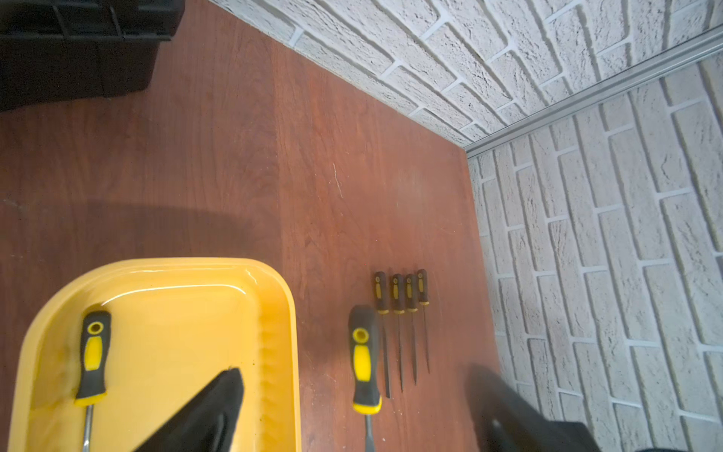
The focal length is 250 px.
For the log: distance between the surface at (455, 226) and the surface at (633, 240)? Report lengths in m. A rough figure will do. ~0.36 meters
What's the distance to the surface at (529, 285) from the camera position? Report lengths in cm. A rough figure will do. The depth is 68 centimeters.
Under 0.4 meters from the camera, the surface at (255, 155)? yep
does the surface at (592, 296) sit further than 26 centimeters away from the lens yep
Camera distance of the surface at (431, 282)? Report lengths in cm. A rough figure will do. 53 centimeters.
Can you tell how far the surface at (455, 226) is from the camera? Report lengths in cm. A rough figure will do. The surface at (455, 226) sits about 65 centimeters away.
